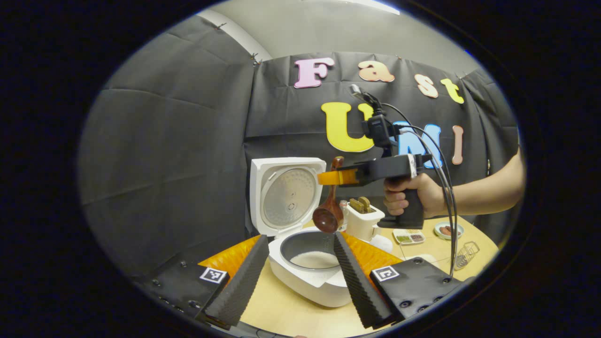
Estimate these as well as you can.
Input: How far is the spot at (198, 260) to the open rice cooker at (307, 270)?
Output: Roughly 67.0 cm.
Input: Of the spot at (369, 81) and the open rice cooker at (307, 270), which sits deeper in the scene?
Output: The spot at (369, 81).
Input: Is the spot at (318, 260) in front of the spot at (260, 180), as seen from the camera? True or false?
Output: False.
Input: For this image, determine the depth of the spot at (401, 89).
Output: Roughly 67.0 cm.
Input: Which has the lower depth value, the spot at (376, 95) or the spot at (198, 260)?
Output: The spot at (198, 260).
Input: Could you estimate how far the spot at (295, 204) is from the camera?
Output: Roughly 45.9 cm.
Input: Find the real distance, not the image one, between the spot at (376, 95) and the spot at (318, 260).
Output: Roughly 102.4 cm.
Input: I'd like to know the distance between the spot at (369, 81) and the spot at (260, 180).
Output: Roughly 95.9 cm.
